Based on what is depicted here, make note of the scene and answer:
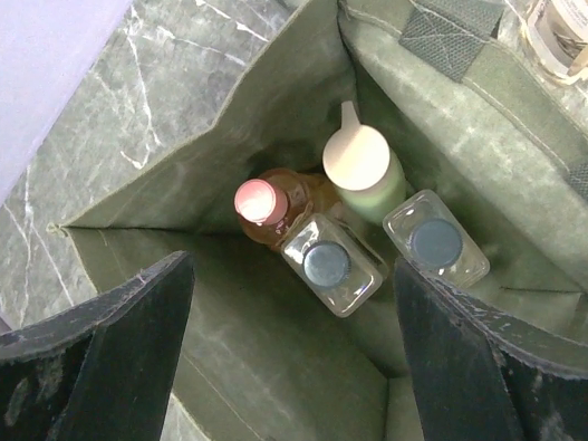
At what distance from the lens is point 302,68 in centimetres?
26.5

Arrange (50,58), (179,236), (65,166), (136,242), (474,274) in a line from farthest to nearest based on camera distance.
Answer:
(65,166) → (50,58) → (179,236) → (474,274) → (136,242)

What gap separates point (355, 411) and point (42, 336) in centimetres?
30.7

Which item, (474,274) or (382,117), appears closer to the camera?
(474,274)

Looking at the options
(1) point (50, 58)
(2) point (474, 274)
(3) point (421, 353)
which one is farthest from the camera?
(1) point (50, 58)

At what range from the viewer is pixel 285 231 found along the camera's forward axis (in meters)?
0.333

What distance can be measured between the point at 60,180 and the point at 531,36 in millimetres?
602

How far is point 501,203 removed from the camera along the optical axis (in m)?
0.257

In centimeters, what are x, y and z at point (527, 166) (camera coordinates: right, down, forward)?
(12.4, -2.8, 22.9)

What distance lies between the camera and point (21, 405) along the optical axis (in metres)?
0.061

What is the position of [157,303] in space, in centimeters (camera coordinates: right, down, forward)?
(-3.6, 2.2, 11.7)

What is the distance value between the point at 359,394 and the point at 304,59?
272 mm

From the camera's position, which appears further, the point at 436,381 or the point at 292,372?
the point at 292,372

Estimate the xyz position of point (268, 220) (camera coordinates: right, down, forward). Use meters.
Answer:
(-0.018, 0.000, 0.310)

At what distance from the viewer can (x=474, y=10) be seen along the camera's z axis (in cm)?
20.0

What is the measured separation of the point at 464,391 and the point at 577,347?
0.026 metres

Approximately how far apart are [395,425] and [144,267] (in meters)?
0.226

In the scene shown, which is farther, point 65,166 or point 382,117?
point 65,166

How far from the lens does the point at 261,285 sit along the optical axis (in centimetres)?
39.7

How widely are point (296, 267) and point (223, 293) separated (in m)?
0.057

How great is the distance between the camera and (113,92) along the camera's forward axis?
585 mm

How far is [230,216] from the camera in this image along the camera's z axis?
15.98 inches

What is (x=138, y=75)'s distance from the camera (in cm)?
57.7
